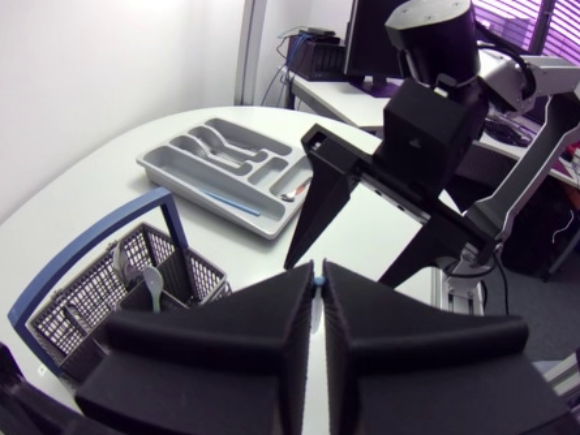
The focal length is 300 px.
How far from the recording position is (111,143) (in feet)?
2.33

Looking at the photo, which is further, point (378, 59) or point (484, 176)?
point (484, 176)

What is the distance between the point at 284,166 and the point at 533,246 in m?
1.77

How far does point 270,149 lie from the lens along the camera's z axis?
2.396ft

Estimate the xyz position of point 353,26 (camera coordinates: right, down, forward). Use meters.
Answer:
(0.250, -0.785, 1.013)

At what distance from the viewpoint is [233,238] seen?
1.717ft

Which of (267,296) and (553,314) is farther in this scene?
(553,314)

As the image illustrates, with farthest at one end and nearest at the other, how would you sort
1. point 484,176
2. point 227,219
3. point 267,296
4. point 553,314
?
point 484,176
point 553,314
point 227,219
point 267,296

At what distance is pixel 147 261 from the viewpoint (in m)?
0.39

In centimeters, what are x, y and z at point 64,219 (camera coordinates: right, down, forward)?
(-47.4, 1.5, 48.7)

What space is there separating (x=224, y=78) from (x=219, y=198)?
859 millimetres

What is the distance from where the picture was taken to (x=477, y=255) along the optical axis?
165 millimetres

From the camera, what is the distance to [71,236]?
1.512 ft

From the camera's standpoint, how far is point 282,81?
5.057 ft

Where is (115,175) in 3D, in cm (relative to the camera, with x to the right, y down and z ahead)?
(-42.0, -9.2, 61.4)

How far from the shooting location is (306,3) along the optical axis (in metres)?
1.71

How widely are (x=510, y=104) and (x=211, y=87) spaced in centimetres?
118.5

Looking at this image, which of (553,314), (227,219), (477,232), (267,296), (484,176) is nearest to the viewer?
(267,296)

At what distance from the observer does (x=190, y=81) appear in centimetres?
100.3

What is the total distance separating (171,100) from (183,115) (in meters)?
0.13

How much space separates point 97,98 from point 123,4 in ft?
0.89

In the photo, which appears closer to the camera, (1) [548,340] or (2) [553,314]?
(1) [548,340]

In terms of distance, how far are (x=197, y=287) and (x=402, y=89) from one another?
1.135ft
